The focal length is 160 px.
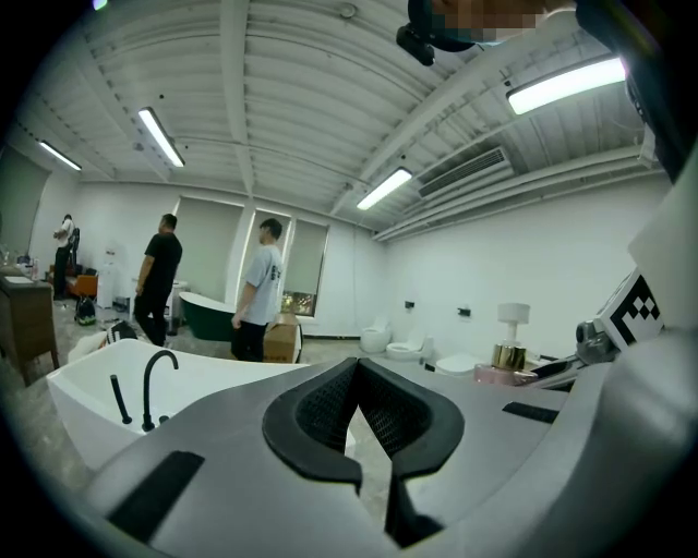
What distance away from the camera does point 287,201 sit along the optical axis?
2.859 m

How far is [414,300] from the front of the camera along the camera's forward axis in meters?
2.904

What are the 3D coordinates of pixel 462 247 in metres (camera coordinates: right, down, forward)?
(1.661, -0.468, 2.203)

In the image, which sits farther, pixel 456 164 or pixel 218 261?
pixel 218 261

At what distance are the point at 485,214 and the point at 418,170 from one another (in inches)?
43.66

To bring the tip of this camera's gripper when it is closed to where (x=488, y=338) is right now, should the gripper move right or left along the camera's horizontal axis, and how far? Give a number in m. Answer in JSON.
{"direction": "right", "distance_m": 1.686}

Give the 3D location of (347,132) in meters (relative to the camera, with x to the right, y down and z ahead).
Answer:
(-0.060, -1.620, 1.467)

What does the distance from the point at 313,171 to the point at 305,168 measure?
0.126 metres

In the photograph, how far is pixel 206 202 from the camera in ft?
8.194

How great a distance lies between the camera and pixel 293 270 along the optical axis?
126.35 inches

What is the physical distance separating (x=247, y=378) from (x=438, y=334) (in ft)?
8.210

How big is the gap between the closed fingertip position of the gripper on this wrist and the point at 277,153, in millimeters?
2316

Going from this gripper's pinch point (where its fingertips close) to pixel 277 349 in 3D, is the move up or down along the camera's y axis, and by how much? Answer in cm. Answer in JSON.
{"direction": "down", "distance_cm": 75.0}

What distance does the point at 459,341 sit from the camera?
1997 millimetres

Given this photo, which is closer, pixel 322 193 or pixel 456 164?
pixel 456 164

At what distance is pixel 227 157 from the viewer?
1785 mm

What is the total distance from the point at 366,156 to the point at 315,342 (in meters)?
3.178

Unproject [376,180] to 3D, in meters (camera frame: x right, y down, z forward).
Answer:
(0.360, -1.482, 2.250)

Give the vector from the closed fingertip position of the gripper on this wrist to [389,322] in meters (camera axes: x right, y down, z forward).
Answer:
(0.778, 0.865, 3.278)

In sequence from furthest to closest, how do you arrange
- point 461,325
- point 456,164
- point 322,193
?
1. point 322,193
2. point 461,325
3. point 456,164

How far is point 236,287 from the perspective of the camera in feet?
8.895

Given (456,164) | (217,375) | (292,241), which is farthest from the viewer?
(292,241)

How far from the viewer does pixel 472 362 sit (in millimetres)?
1548

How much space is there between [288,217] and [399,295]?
2809 millimetres

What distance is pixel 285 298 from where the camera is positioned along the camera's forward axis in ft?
10.298

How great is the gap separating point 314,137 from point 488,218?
250.7cm
